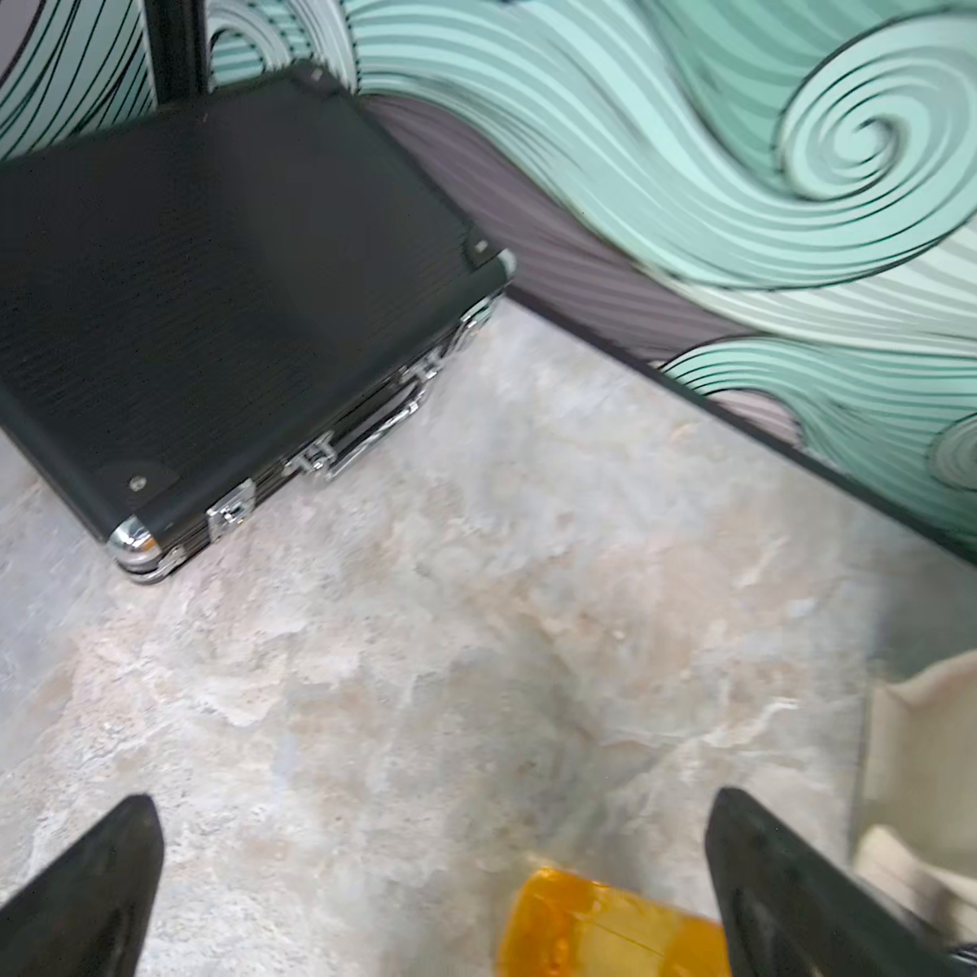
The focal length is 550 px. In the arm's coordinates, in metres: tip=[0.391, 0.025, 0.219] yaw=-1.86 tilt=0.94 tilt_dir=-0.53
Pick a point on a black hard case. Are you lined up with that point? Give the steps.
Black hard case: pixel (201, 290)
Spot straight below the gripper: (304, 782)
Gap right in the image ≈ -0.081 m
Gap up in the image ≈ 0.223 m
Image right, in the arm's axes = (cos(yaw), sin(yaw)) = (cos(-1.86), sin(-1.86)) = (-0.285, -0.958)
Image up, in the arm's axes = (-sin(yaw), cos(yaw)) = (0.958, -0.285)
Move = gap right × image right + gap up × image up = -0.081 × (-0.285, -0.958) + 0.223 × (0.958, -0.285) = (0.237, 0.014) m
Target = tip + move = (0.391, 0.025) + (0.237, 0.014) = (0.628, 0.039) m
Distance to move = √(0.237² + 0.014²) = 0.237 m
Lined up (within 0.02 m)? 0.237 ≥ 0.02, so no
